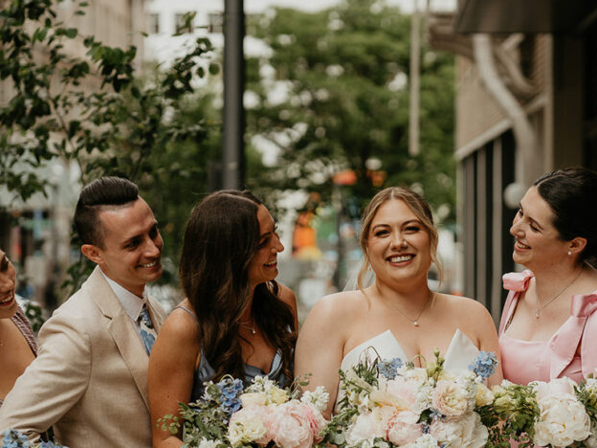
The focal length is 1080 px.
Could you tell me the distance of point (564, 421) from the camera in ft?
10.8

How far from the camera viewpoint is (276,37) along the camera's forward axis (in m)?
36.8

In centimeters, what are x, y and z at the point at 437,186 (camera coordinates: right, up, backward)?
(468, 127, -3610)

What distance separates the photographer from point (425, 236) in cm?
380

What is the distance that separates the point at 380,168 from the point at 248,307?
31.2 m

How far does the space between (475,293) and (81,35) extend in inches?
703

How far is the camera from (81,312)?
12.1 ft

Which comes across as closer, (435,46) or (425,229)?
(425,229)

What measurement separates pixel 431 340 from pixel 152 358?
0.98 metres

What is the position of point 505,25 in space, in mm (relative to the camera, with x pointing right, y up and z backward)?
(2501, 2397, -12973)

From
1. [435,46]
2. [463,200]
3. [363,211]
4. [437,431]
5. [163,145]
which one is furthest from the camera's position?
[463,200]

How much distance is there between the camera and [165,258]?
39.0 feet

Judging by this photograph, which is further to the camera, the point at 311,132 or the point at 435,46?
the point at 311,132

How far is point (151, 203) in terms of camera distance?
933 centimetres

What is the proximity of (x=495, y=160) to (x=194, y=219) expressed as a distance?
1925 cm

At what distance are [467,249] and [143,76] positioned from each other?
2051 centimetres

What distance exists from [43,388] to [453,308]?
1453 millimetres

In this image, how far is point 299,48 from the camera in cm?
3658

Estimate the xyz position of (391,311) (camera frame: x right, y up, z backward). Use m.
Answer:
(0.34, -0.31, -3.86)

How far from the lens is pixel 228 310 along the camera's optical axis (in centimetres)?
364

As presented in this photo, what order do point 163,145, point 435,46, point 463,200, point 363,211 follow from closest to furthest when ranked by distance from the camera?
point 363,211
point 163,145
point 435,46
point 463,200

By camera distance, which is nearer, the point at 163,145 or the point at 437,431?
the point at 437,431

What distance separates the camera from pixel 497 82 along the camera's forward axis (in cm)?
1543
